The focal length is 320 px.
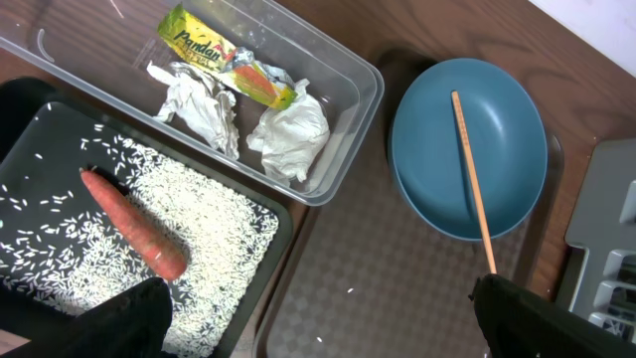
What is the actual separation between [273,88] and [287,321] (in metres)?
0.238

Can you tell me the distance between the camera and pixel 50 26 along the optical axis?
0.995ft

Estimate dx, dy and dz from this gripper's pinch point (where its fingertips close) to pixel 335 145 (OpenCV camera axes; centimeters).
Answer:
(1.5, -6.6, 21.9)

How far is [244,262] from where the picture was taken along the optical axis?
1.095 feet

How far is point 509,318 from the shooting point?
76 mm

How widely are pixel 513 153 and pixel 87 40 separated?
19.19 inches

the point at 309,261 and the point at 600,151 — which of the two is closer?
the point at 309,261

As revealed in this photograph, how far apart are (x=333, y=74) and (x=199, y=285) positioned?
9.66 inches

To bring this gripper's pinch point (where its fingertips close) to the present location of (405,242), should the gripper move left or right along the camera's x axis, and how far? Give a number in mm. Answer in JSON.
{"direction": "right", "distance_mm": 102}

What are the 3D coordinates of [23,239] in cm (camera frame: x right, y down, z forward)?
(-26.6, 5.4, 28.6)

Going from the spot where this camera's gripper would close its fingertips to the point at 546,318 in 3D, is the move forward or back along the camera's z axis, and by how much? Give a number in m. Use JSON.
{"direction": "back", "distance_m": 0.030}

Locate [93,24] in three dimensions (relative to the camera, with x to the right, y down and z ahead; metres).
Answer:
(-0.222, -0.152, 0.313)

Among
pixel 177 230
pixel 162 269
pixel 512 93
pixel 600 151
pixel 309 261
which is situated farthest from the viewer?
pixel 600 151

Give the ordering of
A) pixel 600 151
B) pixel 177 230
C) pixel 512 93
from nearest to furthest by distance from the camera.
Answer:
1. pixel 177 230
2. pixel 512 93
3. pixel 600 151

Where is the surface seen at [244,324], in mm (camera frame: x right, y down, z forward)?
(-77, 148, 328)

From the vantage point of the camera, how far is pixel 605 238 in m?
0.400

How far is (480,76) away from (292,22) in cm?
23.6

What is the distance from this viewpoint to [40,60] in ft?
0.836

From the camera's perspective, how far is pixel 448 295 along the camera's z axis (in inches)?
15.43

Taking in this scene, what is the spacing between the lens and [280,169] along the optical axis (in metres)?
0.329

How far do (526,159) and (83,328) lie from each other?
44.7cm

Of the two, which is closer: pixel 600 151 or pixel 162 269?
pixel 162 269

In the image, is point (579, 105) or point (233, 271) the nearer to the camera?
point (233, 271)

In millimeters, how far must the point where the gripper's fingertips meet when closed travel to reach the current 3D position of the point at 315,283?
268

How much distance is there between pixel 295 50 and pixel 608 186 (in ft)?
1.466

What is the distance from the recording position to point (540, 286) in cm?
42.8

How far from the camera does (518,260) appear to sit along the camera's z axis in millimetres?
420
